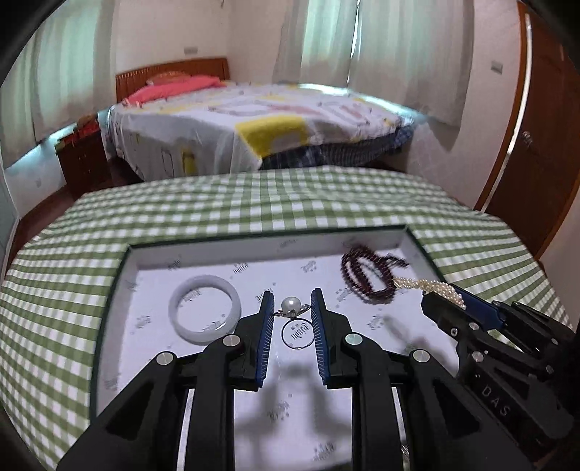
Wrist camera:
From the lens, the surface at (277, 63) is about 158.6 cm away.
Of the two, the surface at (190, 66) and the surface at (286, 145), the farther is the surface at (190, 66).
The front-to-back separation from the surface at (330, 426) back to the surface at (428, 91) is 90.9 cm.
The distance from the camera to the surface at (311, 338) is 18.0 cm.
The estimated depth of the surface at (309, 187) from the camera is 39.9 cm.
